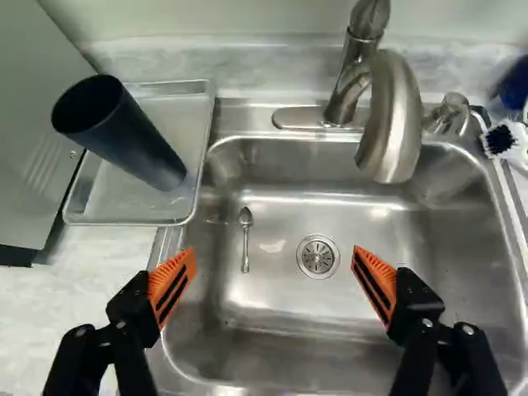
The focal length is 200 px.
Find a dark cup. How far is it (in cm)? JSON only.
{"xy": [96, 113], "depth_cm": 26.0}
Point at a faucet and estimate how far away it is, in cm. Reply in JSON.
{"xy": [388, 153], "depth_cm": 16.2}
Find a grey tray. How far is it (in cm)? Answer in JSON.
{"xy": [107, 195], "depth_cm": 37.0}
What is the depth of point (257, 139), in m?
0.408
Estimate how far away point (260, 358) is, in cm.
38.4
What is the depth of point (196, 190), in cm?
34.3
